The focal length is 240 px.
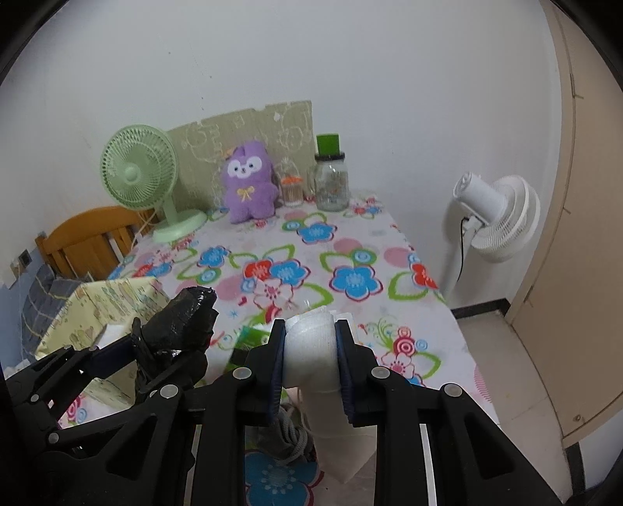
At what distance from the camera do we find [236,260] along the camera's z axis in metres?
0.44

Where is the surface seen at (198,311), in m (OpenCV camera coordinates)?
(-0.063, 0.025, 0.125)

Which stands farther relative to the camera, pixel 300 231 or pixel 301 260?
pixel 300 231

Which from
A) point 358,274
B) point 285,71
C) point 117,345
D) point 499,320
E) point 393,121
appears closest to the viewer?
point 117,345

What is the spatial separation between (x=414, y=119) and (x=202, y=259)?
673 millimetres

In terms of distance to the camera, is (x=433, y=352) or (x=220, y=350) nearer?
(x=433, y=352)

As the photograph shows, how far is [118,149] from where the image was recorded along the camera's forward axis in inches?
14.21

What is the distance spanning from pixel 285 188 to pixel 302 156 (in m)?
0.12

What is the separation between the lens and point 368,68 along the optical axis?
46.6 centimetres

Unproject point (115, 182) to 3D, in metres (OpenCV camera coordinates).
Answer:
(-0.458, -0.199, 0.404)

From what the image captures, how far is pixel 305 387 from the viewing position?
0.10m

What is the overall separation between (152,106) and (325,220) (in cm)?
63.3

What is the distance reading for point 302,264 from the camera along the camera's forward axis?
411 millimetres

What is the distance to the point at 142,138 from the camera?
371 millimetres

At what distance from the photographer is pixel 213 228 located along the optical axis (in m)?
0.58

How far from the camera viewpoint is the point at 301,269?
0.40m

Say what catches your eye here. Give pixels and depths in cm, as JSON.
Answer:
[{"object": "white cloth", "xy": [315, 350], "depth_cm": 10.0}, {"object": "white floor fan", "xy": [495, 218], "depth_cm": 52.1}]

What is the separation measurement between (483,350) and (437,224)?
2.393 ft
